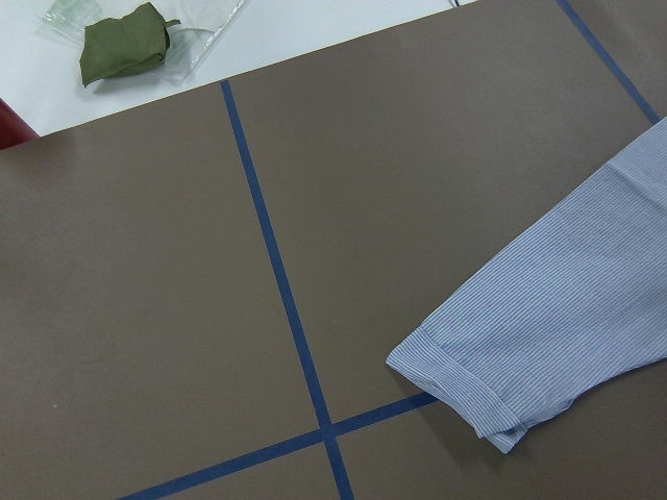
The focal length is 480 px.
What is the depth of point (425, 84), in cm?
52.6
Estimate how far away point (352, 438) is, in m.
0.388
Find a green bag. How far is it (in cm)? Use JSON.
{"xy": [128, 46], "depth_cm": 67.8}
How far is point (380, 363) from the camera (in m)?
0.410
